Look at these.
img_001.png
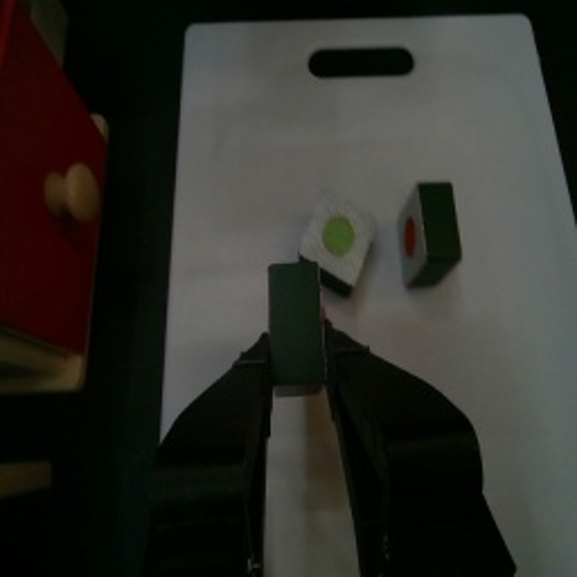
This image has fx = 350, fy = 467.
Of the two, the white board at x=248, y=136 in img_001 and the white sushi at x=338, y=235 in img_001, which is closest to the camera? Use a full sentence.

Looking at the white board at x=248, y=136 in img_001 and the white sushi at x=338, y=235 in img_001, the camera sits closer to the white sushi.

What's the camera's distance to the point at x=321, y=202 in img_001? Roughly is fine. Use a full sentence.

The distance from the camera to the point at x=321, y=202 in img_001 comes out to 20 cm.

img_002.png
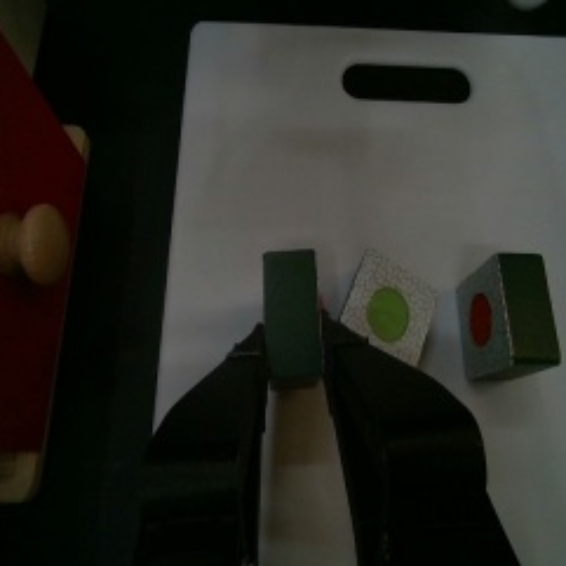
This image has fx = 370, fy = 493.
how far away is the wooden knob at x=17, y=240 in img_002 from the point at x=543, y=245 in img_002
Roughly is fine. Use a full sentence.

In the real scene, the point at x=543, y=245 in img_002 and the wooden knob at x=17, y=240 in img_002 are separated by 24 cm, point to point.

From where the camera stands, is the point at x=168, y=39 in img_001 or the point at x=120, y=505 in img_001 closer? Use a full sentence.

The point at x=168, y=39 in img_001 and the point at x=120, y=505 in img_001 differ in depth, and the closer of them is the point at x=120, y=505 in img_001.

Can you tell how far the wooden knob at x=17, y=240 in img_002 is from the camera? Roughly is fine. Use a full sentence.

The wooden knob at x=17, y=240 in img_002 appears at a camera distance of 13 cm.

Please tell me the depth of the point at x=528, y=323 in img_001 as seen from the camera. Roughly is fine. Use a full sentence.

Relative to the camera, the point at x=528, y=323 in img_001 sits at a depth of 21 cm.

